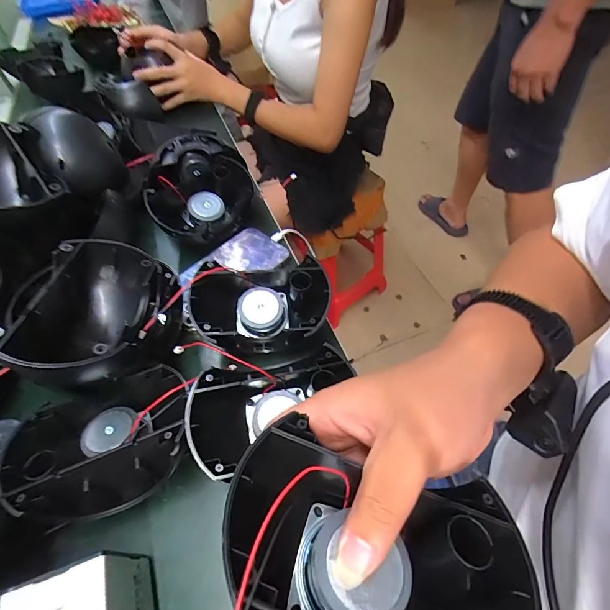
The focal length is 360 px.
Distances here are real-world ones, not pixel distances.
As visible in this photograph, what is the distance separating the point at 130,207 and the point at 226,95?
14.98 inches

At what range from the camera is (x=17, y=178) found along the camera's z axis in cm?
36.7

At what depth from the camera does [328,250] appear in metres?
0.972

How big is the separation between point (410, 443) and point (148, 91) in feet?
2.151

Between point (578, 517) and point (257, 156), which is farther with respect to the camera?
point (257, 156)

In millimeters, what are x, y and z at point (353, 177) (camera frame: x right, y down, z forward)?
(116, -307, 856)

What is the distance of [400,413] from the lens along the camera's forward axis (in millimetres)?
170

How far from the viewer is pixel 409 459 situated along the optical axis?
0.158 metres

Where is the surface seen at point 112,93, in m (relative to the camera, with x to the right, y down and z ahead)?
(-0.305, -0.335, 0.564)

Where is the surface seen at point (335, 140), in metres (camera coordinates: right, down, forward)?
(0.056, -0.306, 0.663)

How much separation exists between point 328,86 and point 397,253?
0.794m

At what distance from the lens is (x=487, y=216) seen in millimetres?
1383

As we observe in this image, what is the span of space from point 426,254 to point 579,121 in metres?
0.604

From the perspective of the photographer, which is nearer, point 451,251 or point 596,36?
point 596,36

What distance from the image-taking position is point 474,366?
0.190m

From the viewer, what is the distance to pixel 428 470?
15.7 centimetres

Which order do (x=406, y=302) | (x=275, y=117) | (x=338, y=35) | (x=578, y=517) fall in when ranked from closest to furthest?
(x=578, y=517) < (x=338, y=35) < (x=275, y=117) < (x=406, y=302)

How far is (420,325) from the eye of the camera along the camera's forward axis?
1.241 meters

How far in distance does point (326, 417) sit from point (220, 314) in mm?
243

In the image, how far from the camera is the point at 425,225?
1.393m

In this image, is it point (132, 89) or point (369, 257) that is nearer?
point (132, 89)

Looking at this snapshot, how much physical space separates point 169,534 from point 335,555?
195 millimetres

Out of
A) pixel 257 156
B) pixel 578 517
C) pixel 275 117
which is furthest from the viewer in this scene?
pixel 257 156
